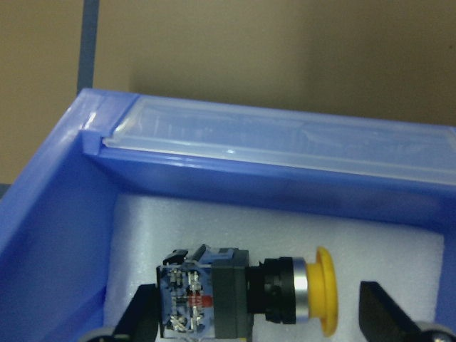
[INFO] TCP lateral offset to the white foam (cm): right by 7.7
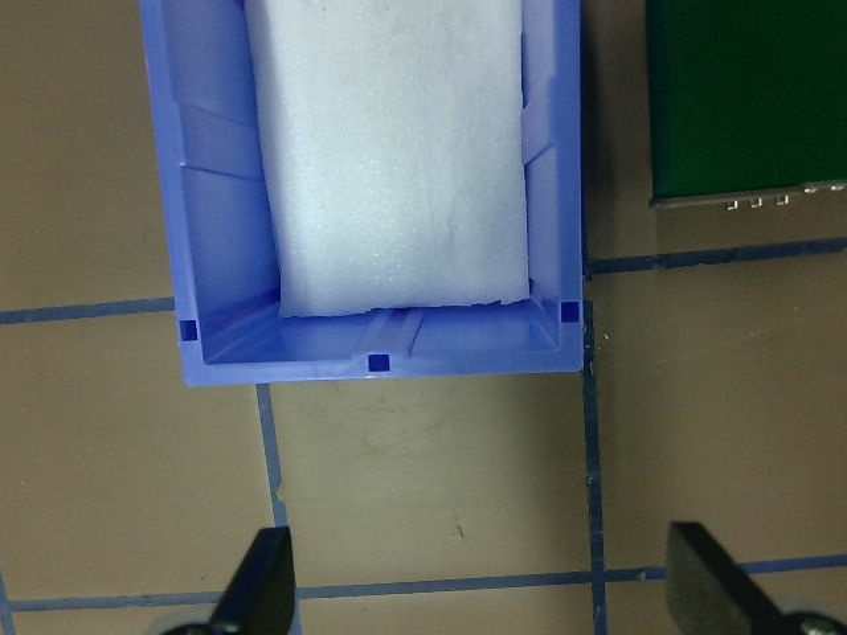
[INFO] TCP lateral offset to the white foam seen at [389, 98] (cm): left by 3.8
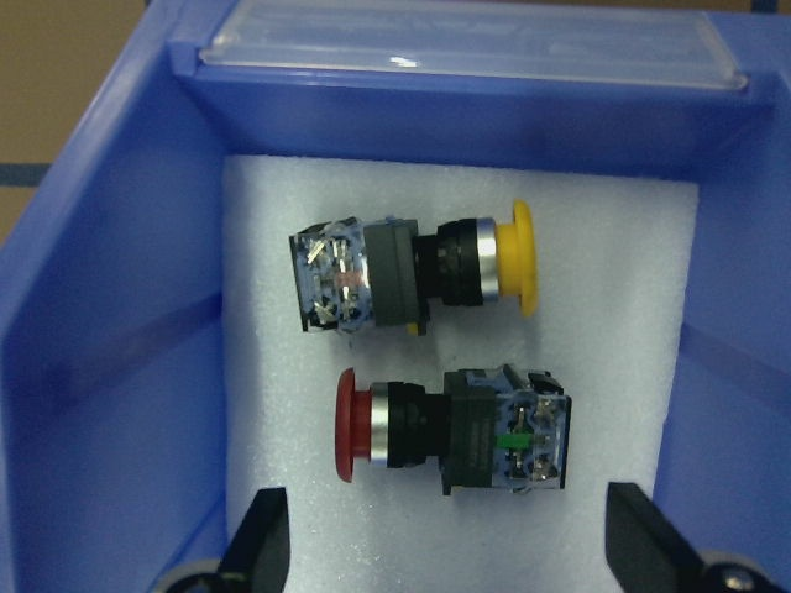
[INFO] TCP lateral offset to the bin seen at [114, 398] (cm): left by 8.9
